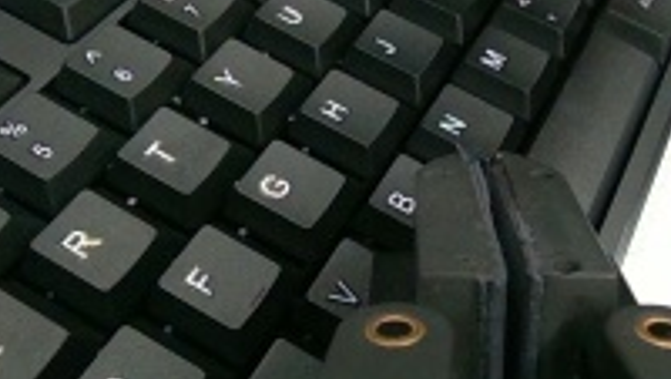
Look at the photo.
1. Please report the distance between the lens and the keyboard @ (213, 82).
A. 28.0 centimeters
B. 13.1 centimeters
C. 60.3 centimeters
D. 129.5 centimeters
B
2. Say which is nearer to the lens: the point at (310, 373) or the point at (478, 38).
A. the point at (478, 38)
B. the point at (310, 373)
B
3. Give the depth of the point at (290, 233) relative to the camera.
A. 11.7 centimeters
B. 19.5 centimeters
A
4. Of the point at (159, 15) and the point at (283, 236), which one is farther from the camera?
A. the point at (159, 15)
B. the point at (283, 236)
A
